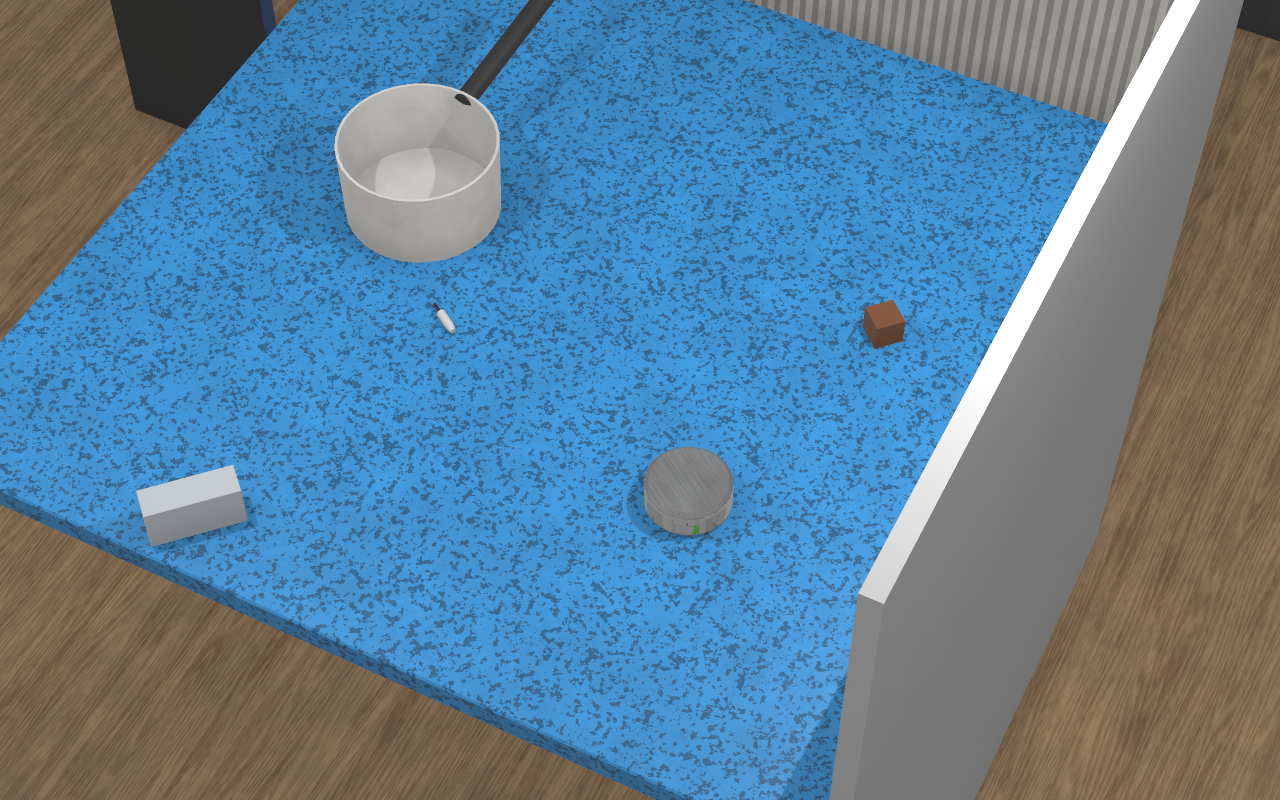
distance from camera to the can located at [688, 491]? Around 7.2 ft.
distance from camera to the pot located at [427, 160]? Around 8.2 ft.
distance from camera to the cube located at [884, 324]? Around 7.7 ft.
